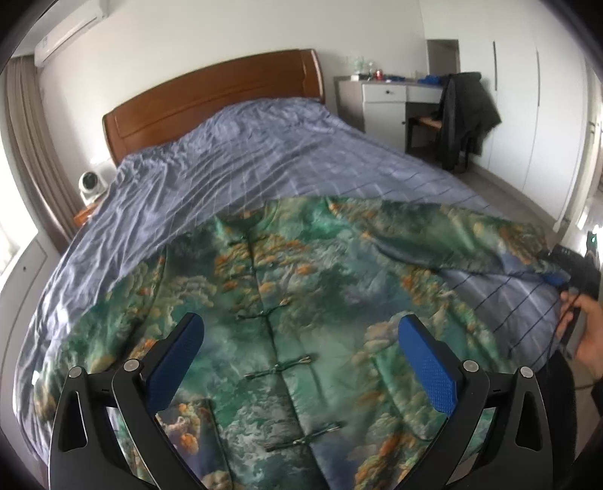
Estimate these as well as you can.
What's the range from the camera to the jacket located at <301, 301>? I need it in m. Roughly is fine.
About 0.35 m
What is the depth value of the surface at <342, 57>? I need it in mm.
About 1670 mm
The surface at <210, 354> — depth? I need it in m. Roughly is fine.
About 0.29 m
